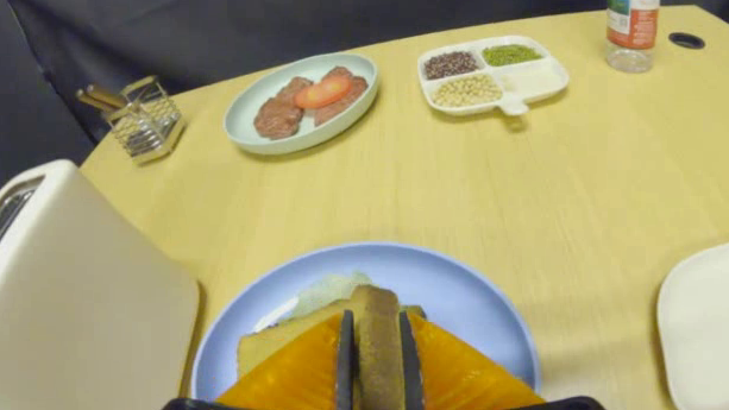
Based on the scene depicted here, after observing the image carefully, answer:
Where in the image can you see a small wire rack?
[145, 118]

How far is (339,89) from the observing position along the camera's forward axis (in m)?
0.430

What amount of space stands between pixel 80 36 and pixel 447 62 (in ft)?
2.678

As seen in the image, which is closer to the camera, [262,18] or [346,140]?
[346,140]

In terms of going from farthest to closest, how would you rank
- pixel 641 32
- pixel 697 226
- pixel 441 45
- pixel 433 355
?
pixel 441 45 → pixel 641 32 → pixel 697 226 → pixel 433 355

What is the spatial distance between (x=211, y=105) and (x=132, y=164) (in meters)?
0.165

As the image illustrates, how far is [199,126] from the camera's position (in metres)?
0.508

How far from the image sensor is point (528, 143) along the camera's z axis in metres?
0.325

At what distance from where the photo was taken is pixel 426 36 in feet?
1.796

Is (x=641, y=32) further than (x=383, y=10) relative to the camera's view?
No

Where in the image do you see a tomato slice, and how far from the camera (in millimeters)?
(302, 100), 434 millimeters

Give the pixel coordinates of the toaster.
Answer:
(70, 308)

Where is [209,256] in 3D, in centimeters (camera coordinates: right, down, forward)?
(-13.8, 5.6, 32.2)

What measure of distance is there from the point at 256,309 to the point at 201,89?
527mm

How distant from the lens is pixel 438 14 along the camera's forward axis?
2.028ft

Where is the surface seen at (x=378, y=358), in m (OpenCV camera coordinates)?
(0.004, 0.061, 0.122)

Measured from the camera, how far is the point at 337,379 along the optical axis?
102 mm

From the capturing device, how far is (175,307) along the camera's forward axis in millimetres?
238

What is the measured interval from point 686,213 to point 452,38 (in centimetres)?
44.2

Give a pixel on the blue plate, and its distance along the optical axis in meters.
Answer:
(451, 284), 0.223 meters

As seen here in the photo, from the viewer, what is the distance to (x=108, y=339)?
17.1cm

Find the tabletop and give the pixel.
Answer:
(570, 189)
